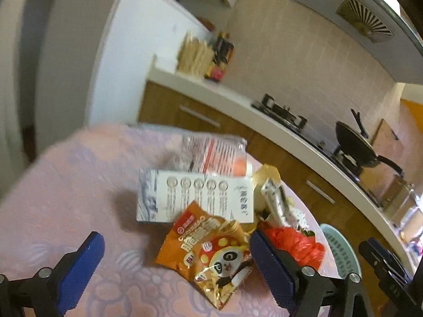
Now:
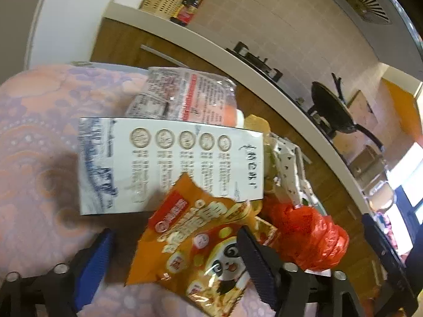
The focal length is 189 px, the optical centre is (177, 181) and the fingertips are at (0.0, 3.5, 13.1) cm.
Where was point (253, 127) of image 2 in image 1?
[263, 174]
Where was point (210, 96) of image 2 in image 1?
[224, 154]
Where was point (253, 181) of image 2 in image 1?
[245, 210]
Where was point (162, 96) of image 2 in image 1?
[189, 156]
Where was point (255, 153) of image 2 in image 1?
[246, 191]
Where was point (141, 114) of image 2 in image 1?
[175, 168]
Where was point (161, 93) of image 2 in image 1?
[189, 154]
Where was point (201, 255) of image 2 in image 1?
[207, 256]
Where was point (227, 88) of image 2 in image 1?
[238, 147]
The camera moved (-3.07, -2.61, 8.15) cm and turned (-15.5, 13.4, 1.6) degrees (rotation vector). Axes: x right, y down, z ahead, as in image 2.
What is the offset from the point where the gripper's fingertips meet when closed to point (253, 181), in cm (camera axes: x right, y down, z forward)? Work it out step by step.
In image 1: (245, 210)
Lens distortion: small
Without the rotation = (245, 210) rotated by (15.5, -13.4, -1.6) degrees = (198, 157)
Parallax in x = 198 - 253 = -55 px
Pixels from centre = 198 - 177 = 21 px
Depth = (focal length × move right - pixels from centre × move ahead) / parallax = (189 × (-3.07) - 21 × 8.15) / (-55) = (-580.23 - 171.15) / (-55) = -751.38 / (-55) = 13.7 cm
Right of the camera ≈ 5.8 cm
Down from the camera ≈ 0.1 cm
From the fingertips = (right, down, depth) - fingertips = (5.8, 0.1, 13.7) - (0.0, 3.5, 13.1) = (5.8, -3.4, 0.6) cm
Between the fingers? no
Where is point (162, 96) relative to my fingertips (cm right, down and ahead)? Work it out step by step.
In image 1: (189, 156)
Lens distortion: small
Without the rotation = (189, 156) rotated by (15.5, -13.4, -1.6) degrees = (142, 100)
Parallax in x = 142 - 162 = -20 px
Pixels from centre = 142 - 177 = -35 px
Depth = (focal length × move right - pixels from centre × move ahead) / parallax = (189 × (-3.07) - (-35) × 8.15) / (-20) = (-580.23 - (-285.25)) / (-20) = -294.98 / (-20) = 14.7 cm
Right of the camera ≈ -1.3 cm
Down from the camera ≈ -7.2 cm
From the fingertips = (right, down, depth) - fingertips = (-1.3, -7.2, 14.7) - (0.0, 3.5, 13.1) = (-1.3, -10.7, 1.6) cm
Between the fingers? no
